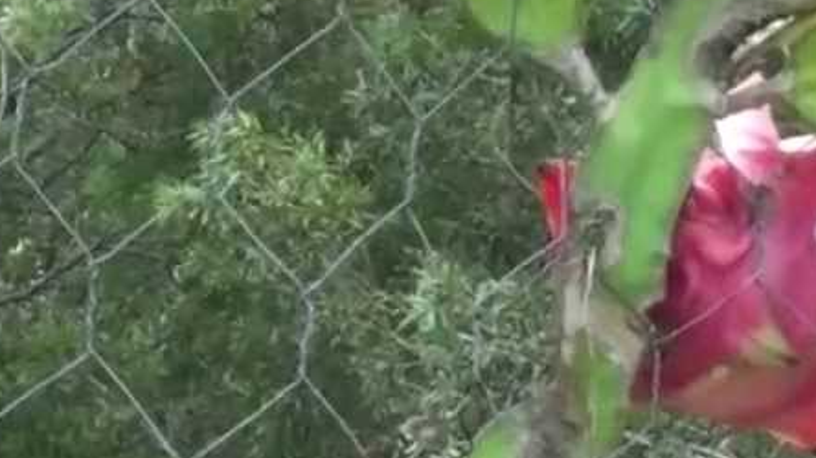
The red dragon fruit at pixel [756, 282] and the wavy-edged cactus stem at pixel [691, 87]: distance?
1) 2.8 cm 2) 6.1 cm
2
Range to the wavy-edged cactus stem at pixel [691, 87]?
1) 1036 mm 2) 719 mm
1
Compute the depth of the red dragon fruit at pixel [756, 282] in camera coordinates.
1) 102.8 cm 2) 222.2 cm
1
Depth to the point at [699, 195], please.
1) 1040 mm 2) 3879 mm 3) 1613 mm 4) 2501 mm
1
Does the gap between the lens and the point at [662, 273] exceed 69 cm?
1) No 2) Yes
2
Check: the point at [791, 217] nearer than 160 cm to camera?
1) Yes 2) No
1
